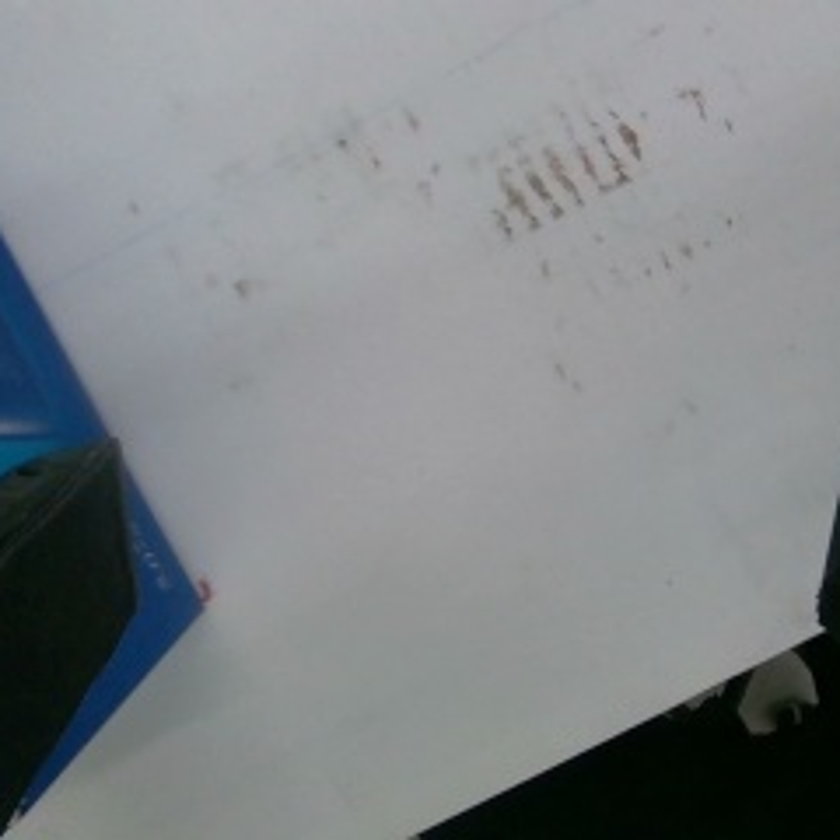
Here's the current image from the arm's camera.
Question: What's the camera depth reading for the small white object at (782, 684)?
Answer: 50.6 cm.

